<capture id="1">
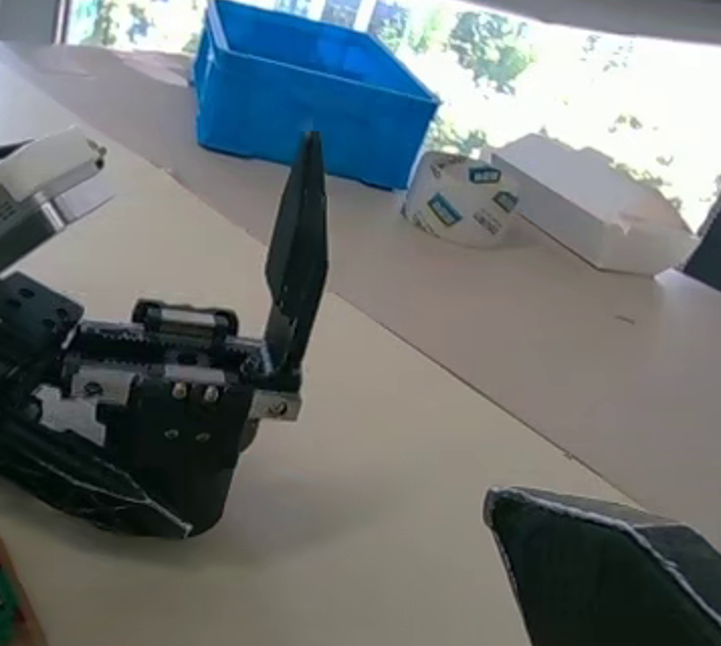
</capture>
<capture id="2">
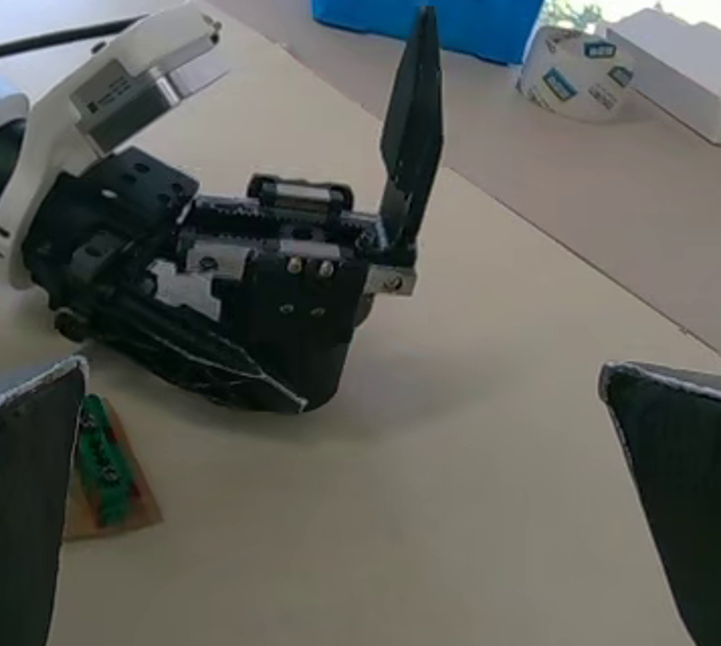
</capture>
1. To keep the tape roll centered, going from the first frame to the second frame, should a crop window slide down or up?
Up
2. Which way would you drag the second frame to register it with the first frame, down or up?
Down
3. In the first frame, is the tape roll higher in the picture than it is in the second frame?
No
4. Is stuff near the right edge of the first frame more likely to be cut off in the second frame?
Yes
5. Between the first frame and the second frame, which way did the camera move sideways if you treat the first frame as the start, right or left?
Left
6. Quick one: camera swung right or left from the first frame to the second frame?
Left
